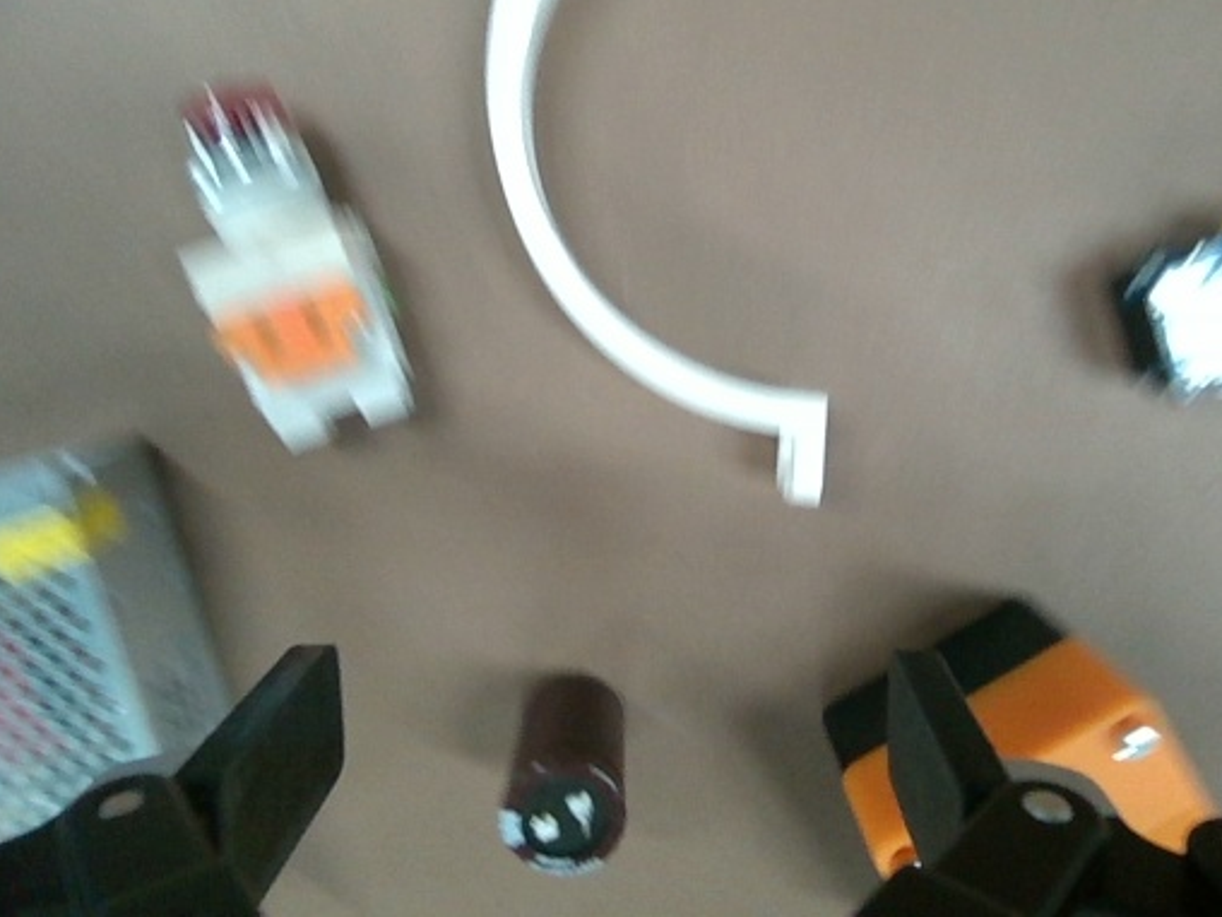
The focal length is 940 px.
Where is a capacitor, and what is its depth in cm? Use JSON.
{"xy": [564, 771], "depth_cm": 21.8}
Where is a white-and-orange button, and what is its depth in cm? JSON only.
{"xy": [292, 304], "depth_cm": 21.8}
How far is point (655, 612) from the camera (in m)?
0.260
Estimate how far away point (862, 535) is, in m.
0.260
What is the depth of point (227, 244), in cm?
21.8
